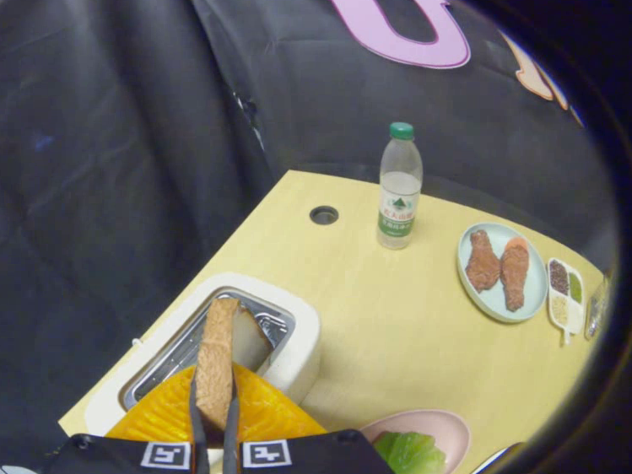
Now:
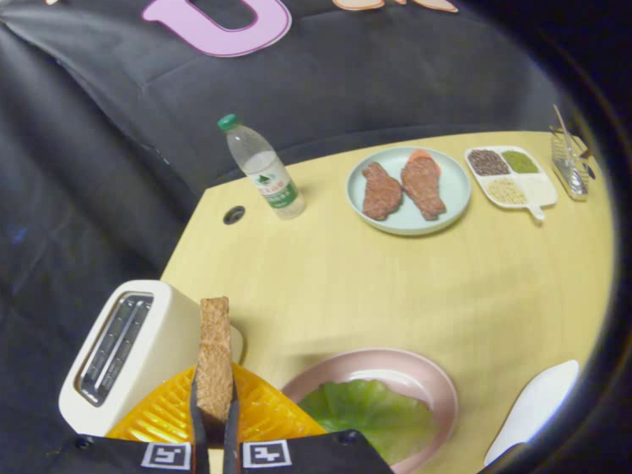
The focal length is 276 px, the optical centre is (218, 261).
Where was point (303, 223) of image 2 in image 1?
[402, 259]
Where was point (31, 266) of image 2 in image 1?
[62, 189]
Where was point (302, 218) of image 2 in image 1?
[403, 253]
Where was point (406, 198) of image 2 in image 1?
[499, 280]
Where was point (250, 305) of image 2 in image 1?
[332, 325]
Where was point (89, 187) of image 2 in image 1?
[167, 119]
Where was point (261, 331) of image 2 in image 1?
[339, 358]
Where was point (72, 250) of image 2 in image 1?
[119, 183]
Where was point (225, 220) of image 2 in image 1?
[312, 216]
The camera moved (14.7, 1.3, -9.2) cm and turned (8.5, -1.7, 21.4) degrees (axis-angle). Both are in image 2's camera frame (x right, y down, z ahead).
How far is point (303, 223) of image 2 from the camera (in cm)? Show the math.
In image 1: (402, 259)
Lens distortion: too large to triangulate
Estimated depth ~ 46.6 cm
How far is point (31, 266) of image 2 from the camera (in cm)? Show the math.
In image 1: (62, 189)
Lens distortion: too large to triangulate
Estimated depth ~ 57.5 cm
